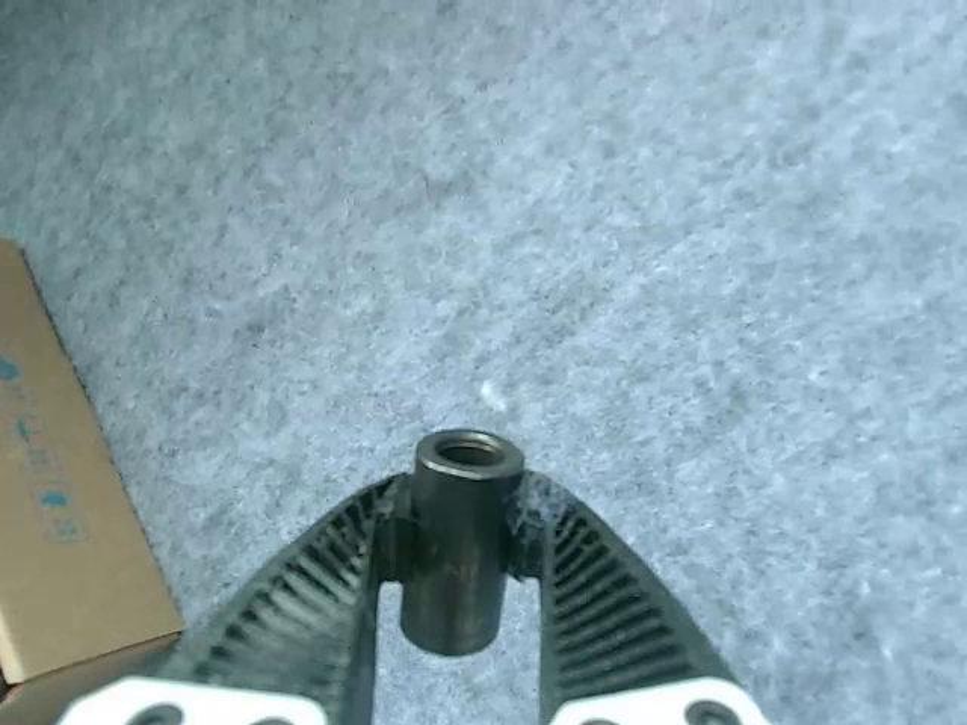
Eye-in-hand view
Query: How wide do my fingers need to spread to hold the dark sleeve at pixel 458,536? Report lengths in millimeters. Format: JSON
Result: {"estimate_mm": 17}
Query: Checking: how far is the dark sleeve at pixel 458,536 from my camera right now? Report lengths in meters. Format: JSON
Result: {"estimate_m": 0.111}
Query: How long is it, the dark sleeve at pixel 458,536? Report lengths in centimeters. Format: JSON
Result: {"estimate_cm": 4.0}
